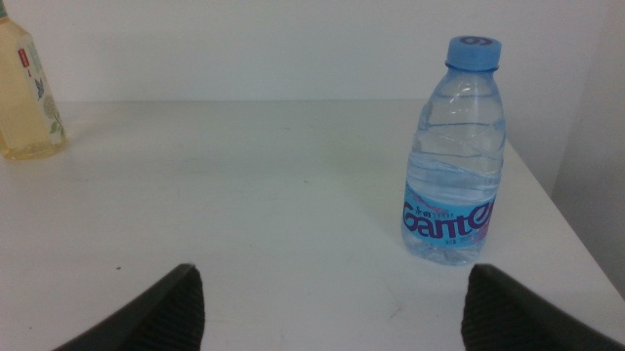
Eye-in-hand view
- What move in the plane normal to the approach direction makes the tool tip face the blue cap at <474, 52> head-on? A rough figure will do.
- 88 millimeters to the right and 48 millimeters up
- How far are the fingers' ends from the blue label at <450, 225>? A rough figure will do.
- 217 millimeters
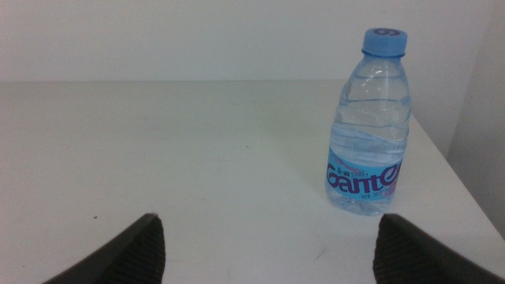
- What move in the plane normal to the approach direction makes the tool tip face the blue cap at <384, 42> head-on? A rough figure will do.
- 89 millimeters to the right and 48 millimeters up
- How far are the fingers' ends from the bottle at <371, 122>? A rough figure will do.
- 199 millimeters
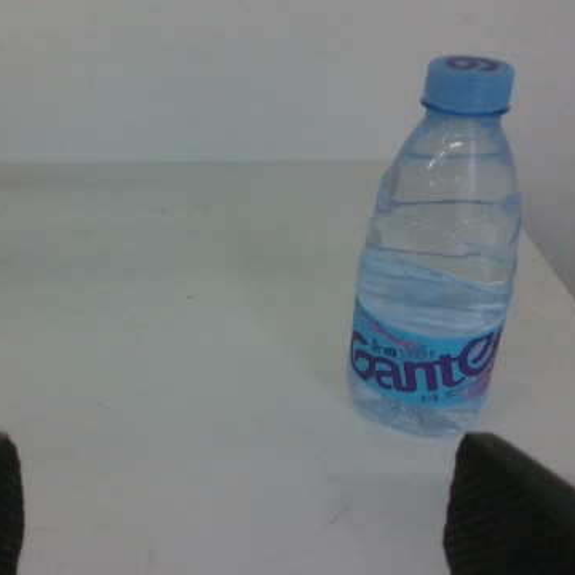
- What move in the plane normal to the approach direction makes the tool tip face the blue cap at <467, 88> head-on? A rough figure will do.
- 88 millimeters to the right and 47 millimeters up
- How far are the fingers' ends from the blue label at <428, 372>? A rough figure will do.
- 215 millimeters
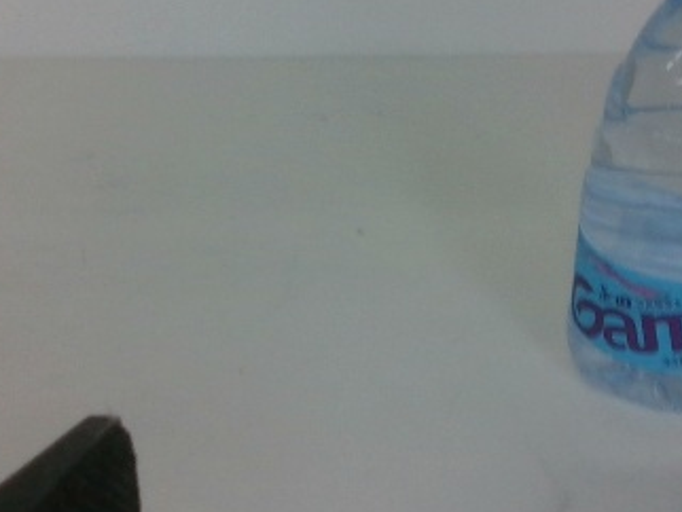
- How far are the fingers' ends from the blue label at <668, 326>? A rough figure will do.
- 217 millimeters
